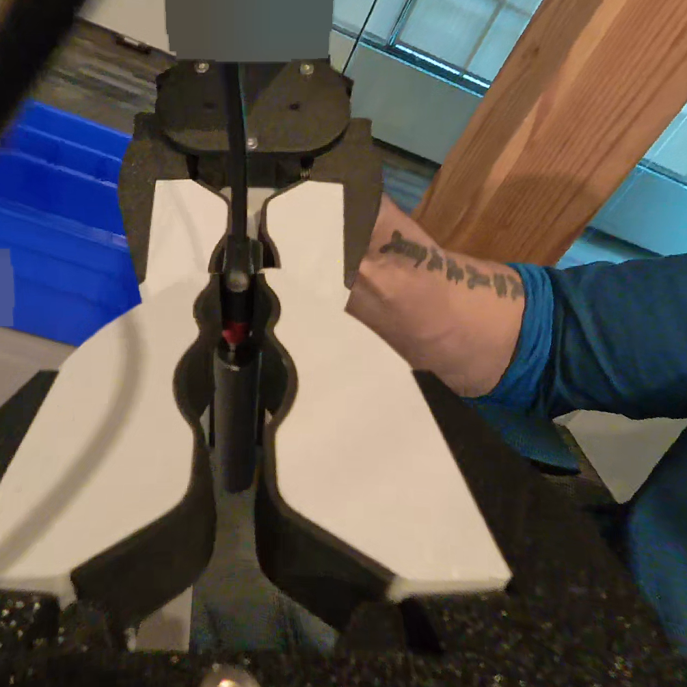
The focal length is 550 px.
the spot at [68, 129] camera distance (cm):
46.1
depth reading for the spot at [640, 611] (cm):
7.0
extra camera distance the spot at [239, 172] compared to the spot at [349, 495] (cm):
6.0
sensor-to-plug at pixel [236, 415] distance (cm):
14.3
depth of the spot at [512, 546] (cm):
7.3
the spot at [555, 353] camera depth (cm):
47.2
the plug at pixel [236, 415] distance from the spot at [512, 546] (cm):
8.5
